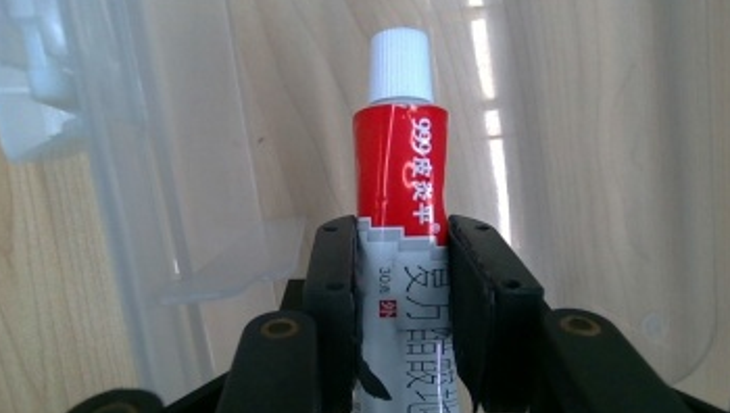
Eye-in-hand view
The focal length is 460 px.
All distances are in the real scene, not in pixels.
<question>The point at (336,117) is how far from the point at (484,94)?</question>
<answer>Around 0.054 m, point to point.</answer>
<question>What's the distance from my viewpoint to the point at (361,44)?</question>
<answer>0.160 m or so.</answer>
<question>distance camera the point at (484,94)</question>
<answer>Estimated at 0.165 m.</answer>
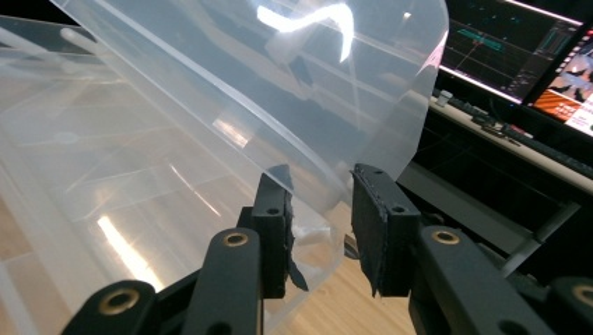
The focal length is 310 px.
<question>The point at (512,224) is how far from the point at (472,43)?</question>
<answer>Around 0.864 m, point to point.</answer>
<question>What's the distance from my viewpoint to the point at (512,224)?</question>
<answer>1.435 m or so.</answer>
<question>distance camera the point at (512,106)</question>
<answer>Estimated at 1.353 m.</answer>
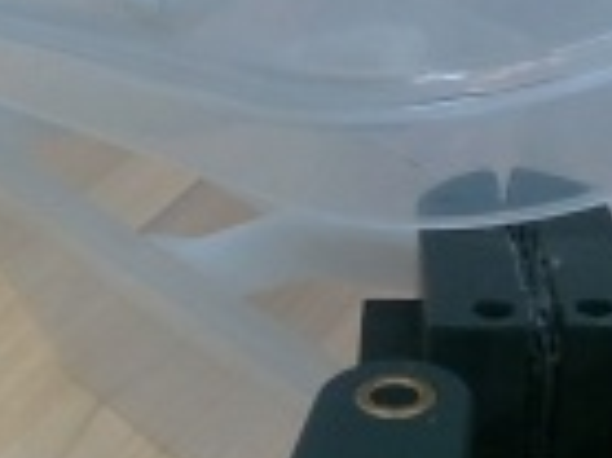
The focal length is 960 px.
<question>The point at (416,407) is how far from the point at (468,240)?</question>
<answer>Around 0.031 m, point to point.</answer>
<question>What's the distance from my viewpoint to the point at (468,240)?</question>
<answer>0.103 m or so.</answer>
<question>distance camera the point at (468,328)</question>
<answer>Estimated at 0.085 m.</answer>
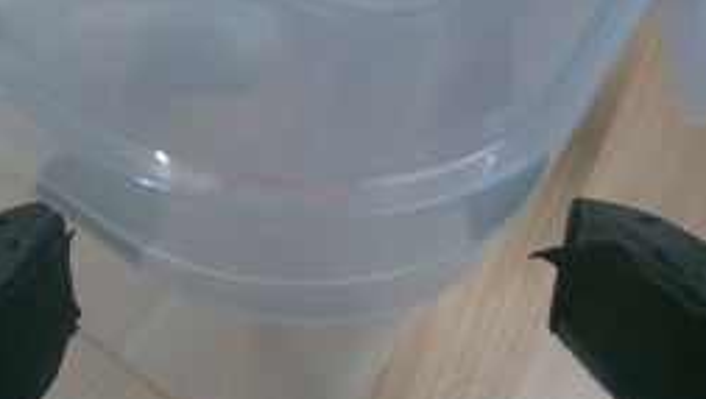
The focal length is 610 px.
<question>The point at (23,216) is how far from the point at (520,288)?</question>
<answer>Around 0.145 m, point to point.</answer>
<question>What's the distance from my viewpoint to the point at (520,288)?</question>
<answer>0.188 m or so.</answer>
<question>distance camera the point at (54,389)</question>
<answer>Estimated at 0.148 m.</answer>
